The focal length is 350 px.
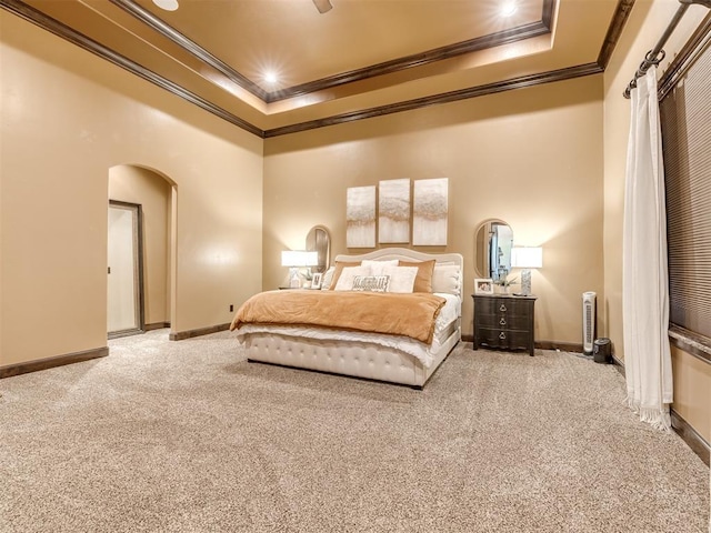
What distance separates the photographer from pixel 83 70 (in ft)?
12.2

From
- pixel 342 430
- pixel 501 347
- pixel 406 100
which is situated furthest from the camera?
pixel 406 100

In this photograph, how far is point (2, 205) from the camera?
3.14 metres

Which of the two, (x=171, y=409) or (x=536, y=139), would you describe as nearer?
(x=171, y=409)

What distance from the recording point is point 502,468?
1795mm

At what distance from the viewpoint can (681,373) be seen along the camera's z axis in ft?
7.02

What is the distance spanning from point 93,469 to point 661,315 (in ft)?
11.0

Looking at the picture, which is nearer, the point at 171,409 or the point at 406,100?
the point at 171,409

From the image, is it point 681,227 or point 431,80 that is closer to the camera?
point 681,227

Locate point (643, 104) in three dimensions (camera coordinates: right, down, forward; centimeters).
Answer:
(197, -111, 241)

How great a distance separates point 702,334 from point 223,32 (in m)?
4.89

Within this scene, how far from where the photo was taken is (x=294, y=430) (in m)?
2.19

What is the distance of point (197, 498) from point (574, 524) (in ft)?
5.19

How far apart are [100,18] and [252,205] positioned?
3.06m

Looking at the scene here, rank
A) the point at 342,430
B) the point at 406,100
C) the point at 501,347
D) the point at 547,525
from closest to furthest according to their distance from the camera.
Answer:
the point at 547,525, the point at 342,430, the point at 501,347, the point at 406,100

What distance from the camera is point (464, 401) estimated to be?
267 cm

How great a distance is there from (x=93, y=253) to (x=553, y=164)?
543 centimetres

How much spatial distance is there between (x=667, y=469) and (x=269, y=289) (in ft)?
17.7

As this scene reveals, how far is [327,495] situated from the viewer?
1.58 m

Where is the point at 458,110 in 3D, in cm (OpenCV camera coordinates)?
(141, -214, 483)

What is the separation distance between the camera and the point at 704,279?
198 centimetres

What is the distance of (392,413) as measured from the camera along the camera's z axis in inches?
96.6

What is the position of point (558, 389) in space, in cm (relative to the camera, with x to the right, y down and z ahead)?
(169, 102, 295)
